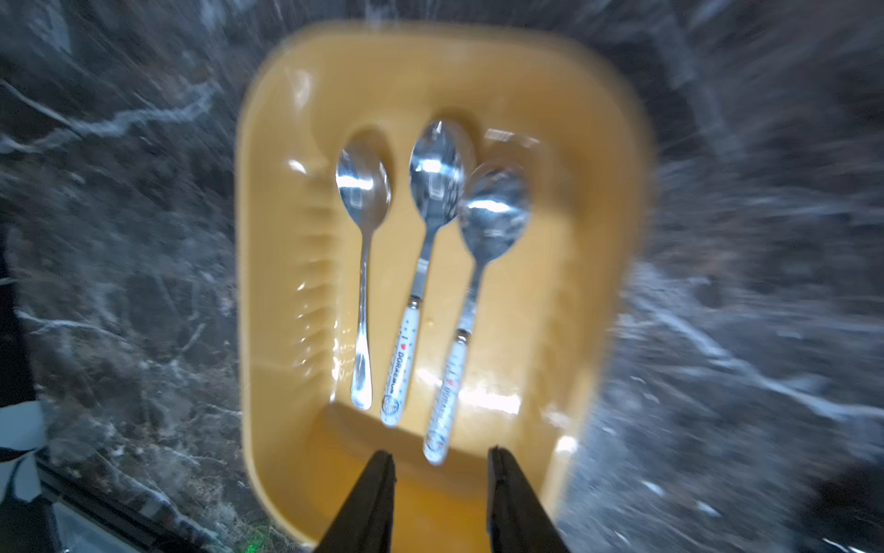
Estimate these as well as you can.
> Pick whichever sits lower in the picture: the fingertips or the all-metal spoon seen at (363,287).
The fingertips.
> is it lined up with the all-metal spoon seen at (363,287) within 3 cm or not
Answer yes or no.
No.
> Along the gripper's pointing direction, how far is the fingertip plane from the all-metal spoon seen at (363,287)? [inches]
4.6 in.
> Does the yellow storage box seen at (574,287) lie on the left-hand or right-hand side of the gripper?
Right.
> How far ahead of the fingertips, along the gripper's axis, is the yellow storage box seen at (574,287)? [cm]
8.0 cm.
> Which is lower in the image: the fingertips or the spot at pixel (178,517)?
The spot at pixel (178,517).
